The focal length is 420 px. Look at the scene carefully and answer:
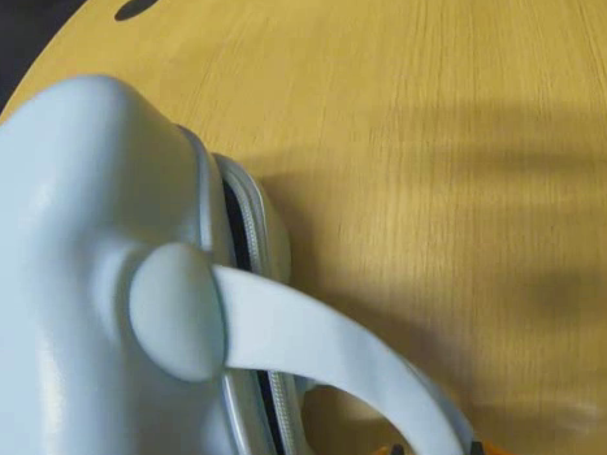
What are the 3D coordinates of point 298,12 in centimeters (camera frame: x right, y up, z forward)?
(-1.8, 18.5, 28.1)

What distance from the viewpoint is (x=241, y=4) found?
302 millimetres

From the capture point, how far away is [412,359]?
7.34 inches

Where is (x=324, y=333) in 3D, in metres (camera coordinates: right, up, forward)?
(0.005, -0.034, 0.116)

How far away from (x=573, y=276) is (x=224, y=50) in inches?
11.37

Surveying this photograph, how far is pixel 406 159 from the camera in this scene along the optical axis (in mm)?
220

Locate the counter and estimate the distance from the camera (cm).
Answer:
[533,134], 20.6 cm

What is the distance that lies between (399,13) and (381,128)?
4.55 inches

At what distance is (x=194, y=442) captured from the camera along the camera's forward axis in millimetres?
108

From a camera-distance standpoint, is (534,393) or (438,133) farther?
(438,133)

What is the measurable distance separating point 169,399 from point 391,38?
262mm

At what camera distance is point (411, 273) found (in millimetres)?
199

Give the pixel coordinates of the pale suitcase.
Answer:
(29,382)

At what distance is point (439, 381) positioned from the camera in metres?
0.179

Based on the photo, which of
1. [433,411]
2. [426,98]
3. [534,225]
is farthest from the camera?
[426,98]

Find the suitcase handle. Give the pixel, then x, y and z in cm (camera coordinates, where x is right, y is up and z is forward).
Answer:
(365,369), at (1.7, -4.6, 11.2)

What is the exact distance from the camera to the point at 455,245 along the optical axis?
0.649ft

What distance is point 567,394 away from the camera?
158mm

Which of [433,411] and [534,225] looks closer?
[433,411]

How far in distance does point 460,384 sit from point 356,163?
0.143m
